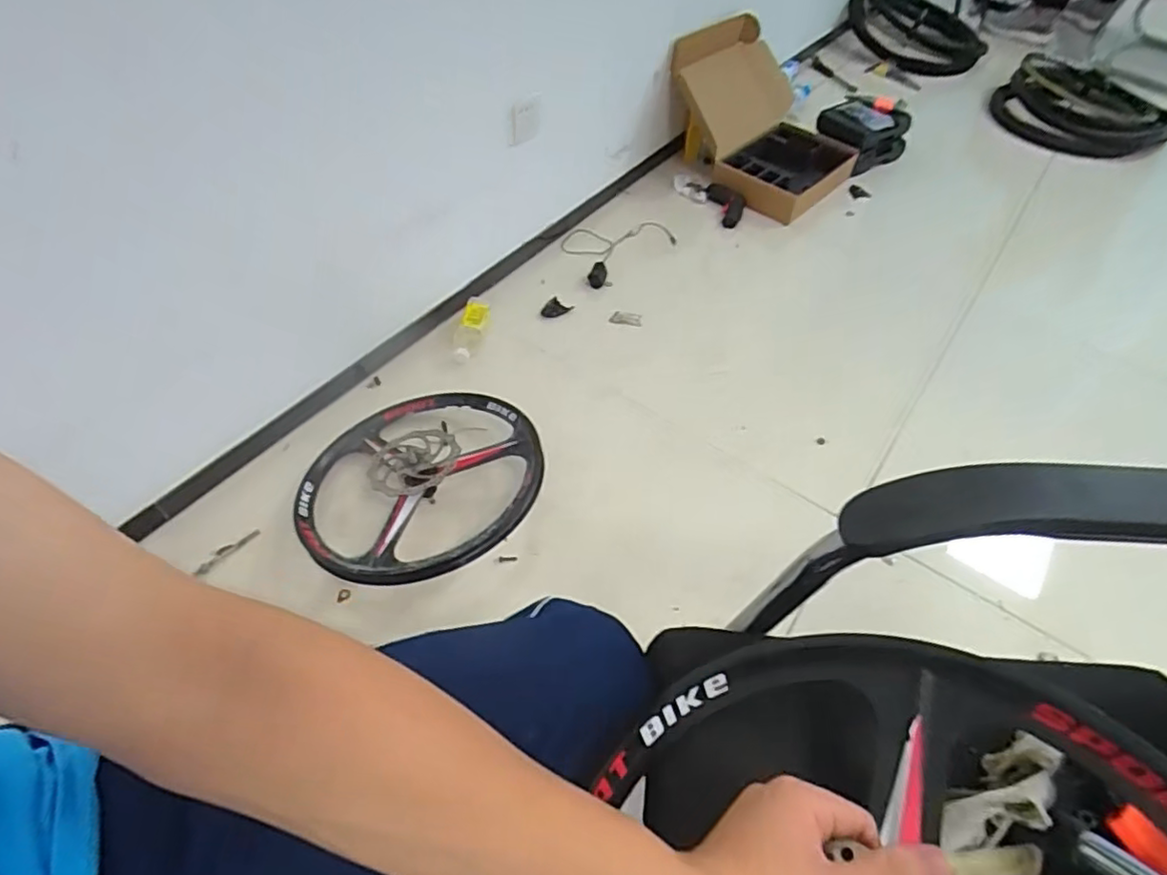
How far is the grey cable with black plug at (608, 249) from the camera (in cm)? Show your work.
Endpoints: (587, 282), (673, 232)
Real size ≈ 25.8 cm
Apparent size = √((673 − 587)² + (282 − 232)²) = 99 px
Focal length ≈ 640 px
Distance = focal length × real size / apparent size = 640 × 25.8 / 99 = 166.8 cm
